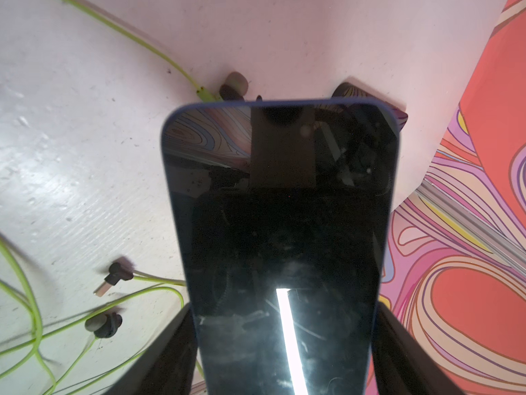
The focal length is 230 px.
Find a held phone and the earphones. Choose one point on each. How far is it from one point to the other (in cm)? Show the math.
Held phone: pixel (285, 234), depth ~ 8.1 cm
Earphones: pixel (35, 312), depth ~ 12.3 cm
Gap across the image ~ 14.2 cm
Depth gap = 12.3 - 8.1 = 4.2 cm
Straight-line distance = sqrt(gap across the image**2 + depth gap**2) = sqrt(14.2**2 + 4.2**2) = 14.8 cm
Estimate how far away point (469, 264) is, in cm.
57.5
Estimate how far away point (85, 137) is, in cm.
9.9
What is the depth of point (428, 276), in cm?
58.8
